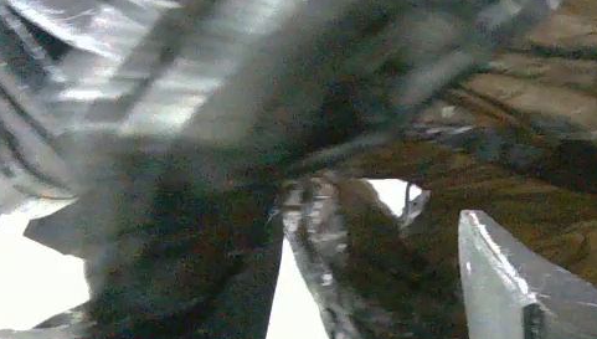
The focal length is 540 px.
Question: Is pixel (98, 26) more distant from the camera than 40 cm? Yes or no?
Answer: No

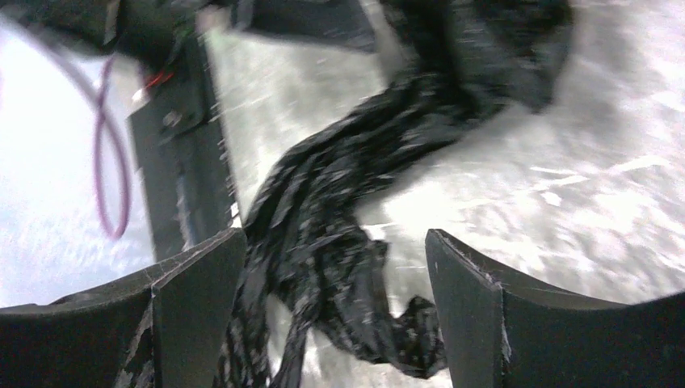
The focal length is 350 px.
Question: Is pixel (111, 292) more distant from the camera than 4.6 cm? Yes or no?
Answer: Yes

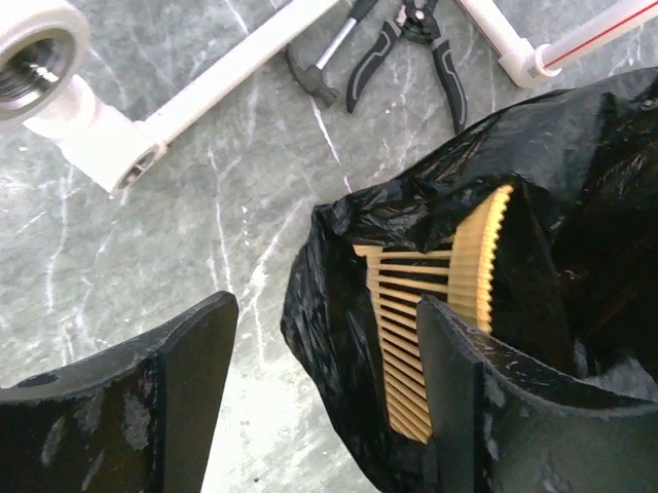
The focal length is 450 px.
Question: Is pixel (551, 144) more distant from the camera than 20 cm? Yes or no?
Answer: No

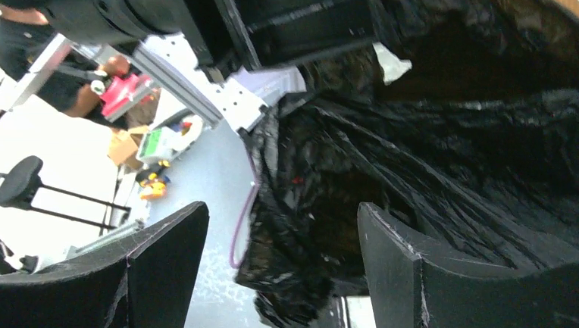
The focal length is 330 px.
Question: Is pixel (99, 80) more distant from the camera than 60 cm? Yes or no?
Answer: Yes

